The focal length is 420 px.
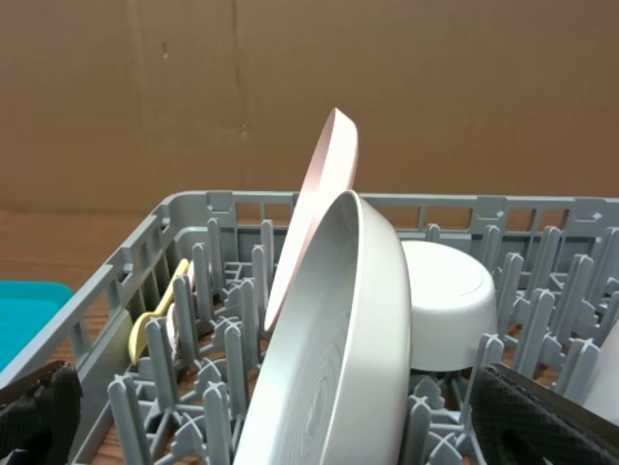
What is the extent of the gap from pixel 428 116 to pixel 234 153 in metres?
0.274

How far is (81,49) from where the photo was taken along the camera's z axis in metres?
0.561

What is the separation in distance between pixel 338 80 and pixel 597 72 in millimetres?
312

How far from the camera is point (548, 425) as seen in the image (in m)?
0.074

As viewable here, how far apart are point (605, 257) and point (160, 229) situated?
1.481 feet

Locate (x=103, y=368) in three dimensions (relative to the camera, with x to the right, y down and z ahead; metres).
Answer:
(-0.149, 0.098, 0.290)

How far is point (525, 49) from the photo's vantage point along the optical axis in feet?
1.730

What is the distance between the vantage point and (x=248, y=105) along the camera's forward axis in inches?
22.73

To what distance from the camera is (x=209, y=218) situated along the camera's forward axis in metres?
0.461

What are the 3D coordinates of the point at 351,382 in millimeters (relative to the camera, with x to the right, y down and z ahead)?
(10, 36, 102)

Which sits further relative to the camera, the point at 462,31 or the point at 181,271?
the point at 462,31

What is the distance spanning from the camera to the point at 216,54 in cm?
55.2

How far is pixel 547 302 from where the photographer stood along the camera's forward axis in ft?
1.004

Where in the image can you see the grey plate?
[343, 337]

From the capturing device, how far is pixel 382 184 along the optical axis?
0.611 metres

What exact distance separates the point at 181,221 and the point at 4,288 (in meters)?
0.210

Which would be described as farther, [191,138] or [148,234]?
[191,138]

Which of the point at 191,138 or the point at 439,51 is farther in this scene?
the point at 191,138
